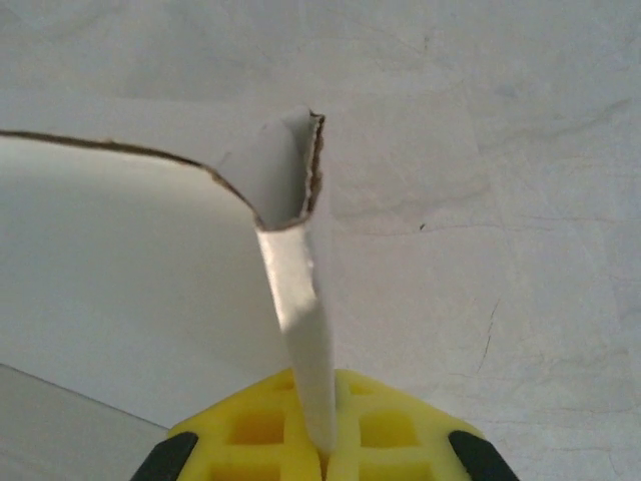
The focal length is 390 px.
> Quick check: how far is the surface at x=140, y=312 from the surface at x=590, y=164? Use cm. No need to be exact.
It's about 26 cm.
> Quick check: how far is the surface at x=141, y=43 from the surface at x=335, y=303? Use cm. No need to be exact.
It's about 17 cm.
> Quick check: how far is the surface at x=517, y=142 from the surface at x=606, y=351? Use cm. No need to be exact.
It's about 14 cm.
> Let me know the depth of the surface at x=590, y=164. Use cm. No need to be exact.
23 cm, roughly.
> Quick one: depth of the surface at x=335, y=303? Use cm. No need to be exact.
Maybe 22 cm.
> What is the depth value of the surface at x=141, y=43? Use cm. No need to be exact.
Looks like 20 cm.
